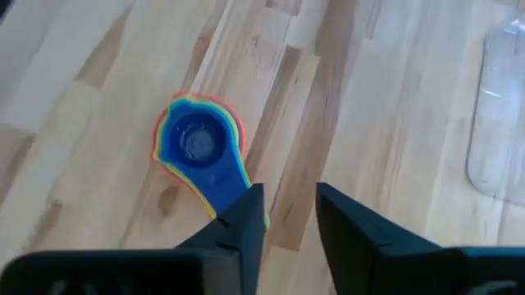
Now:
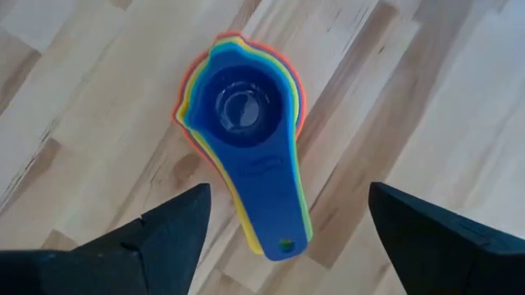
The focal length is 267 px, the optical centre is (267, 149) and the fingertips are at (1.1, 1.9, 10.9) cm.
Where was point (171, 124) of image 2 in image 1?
[150, 166]
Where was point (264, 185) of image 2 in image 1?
[225, 190]
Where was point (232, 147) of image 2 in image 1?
[197, 169]
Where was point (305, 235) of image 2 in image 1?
[265, 226]
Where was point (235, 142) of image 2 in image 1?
[199, 166]
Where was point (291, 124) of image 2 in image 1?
[234, 145]
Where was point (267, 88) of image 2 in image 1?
[213, 124]
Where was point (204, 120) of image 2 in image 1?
[174, 154]
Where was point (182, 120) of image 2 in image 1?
[158, 158]
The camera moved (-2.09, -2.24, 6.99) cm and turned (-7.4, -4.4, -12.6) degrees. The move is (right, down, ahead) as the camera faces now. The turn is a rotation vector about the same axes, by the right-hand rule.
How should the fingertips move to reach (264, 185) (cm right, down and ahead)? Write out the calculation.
In image 1: (225, 190)
Lens distortion: small
With the camera's turn undone = (225, 190) rotated by (7.4, 4.4, 12.6) degrees = (242, 148)
Shift in y = 148 − 185 = -37 px
Pixels from centre = 148 − 149 = -1 px
Depth = (focal length × move down − pixels from centre × move ahead) ÷ shift = (267 × (-2.24) − (-1) × 6.99) ÷ (-37) = (-598.08 − (-6.99)) ÷ (-37) = -591.09 ÷ (-37) = 16.0 cm
Right of the camera = (x − centre x) × depth ÷ focal length = (264 − 267) × 16.0 ÷ 267 = -0.2 cm
Down from the camera = (y − centre y) × depth ÷ focal length = (185 − 149) × 16.0 ÷ 267 = 2.2 cm
From the fingertips = (right, down, depth) − fingertips = (-0.2, 2.2, 16.0) − (1.1, 1.9, 10.9) = (-1.3, 0.3, 5.1) cm
Between the fingers? no
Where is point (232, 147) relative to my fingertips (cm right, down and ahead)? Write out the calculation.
In image 1: (197, 169)
Lens distortion: small
With the camera's turn undone = (197, 169) rotated by (7.4, 4.4, 12.6) degrees = (219, 121)
Shift in y = 121 − 147 = -26 px
Pixels from centre = 121 − 149 = -28 px
Depth = (focal length × move down − pixels from centre × move ahead) ÷ shift = (267 × (-2.24) − (-28) × 6.99) ÷ (-26) = (-598.08 − (-195.72)) ÷ (-26) = -402.36 ÷ (-26) = 15.5 cm
Right of the camera = (x − centre x) × depth ÷ focal length = (232 − 267) × 15.5 ÷ 267 = -2.0 cm
Down from the camera = (y − centre y) × depth ÷ focal length = (147 − 149) × 15.5 ÷ 267 = -0.1 cm
From the fingertips = (right, down, depth) − fingertips = (-2.0, -0.1, 15.5) − (1.1, 1.9, 10.9) = (-3.1, -2.0, 4.6) cm
Between the fingers? no
